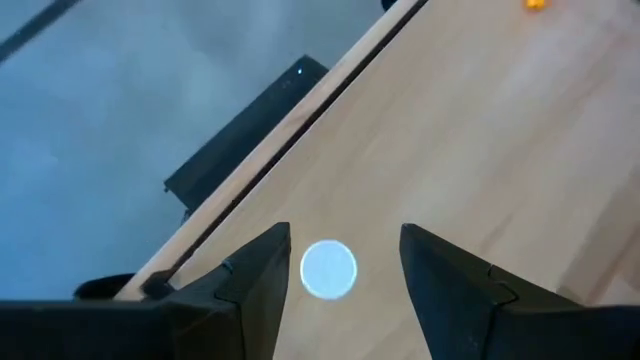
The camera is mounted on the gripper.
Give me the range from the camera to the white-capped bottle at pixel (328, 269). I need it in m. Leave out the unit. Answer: 0.150
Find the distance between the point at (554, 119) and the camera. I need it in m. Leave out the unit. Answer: 0.239
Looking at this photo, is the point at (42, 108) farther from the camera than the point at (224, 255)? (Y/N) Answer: Y.
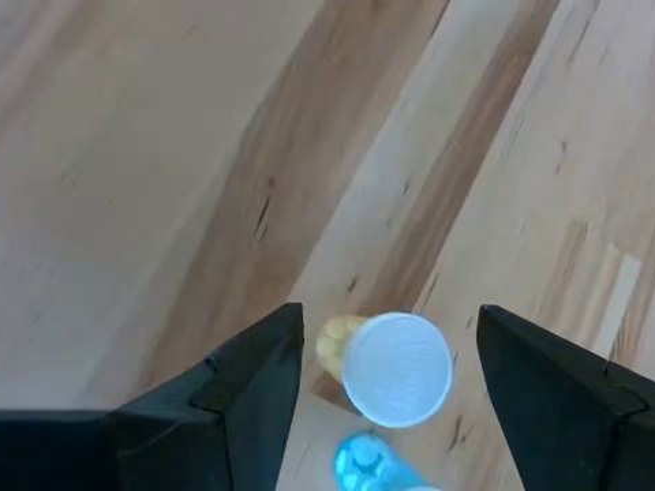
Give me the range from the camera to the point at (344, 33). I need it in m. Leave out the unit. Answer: 0.178
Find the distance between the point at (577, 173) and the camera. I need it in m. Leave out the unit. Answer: 0.189
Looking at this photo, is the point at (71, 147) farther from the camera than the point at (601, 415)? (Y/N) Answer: Y.
